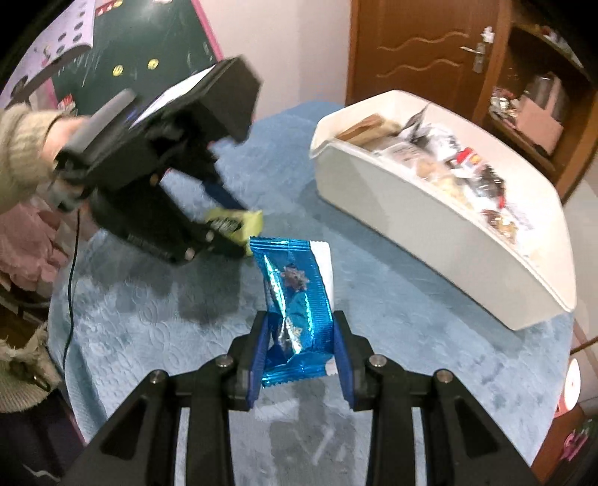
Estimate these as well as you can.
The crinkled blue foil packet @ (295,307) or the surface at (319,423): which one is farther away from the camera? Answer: That would be the surface at (319,423).
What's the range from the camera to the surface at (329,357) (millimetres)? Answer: 110 millimetres, roughly.
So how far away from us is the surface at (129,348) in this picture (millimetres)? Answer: Somewhere near 166 millimetres.
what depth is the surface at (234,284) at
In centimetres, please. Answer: The depth is 20.3 centimetres.
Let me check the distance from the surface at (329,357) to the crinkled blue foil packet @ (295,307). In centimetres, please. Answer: Looks like 3.2 centimetres.
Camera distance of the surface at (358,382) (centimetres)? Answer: The camera is 6.8 centimetres from the surface at (358,382).
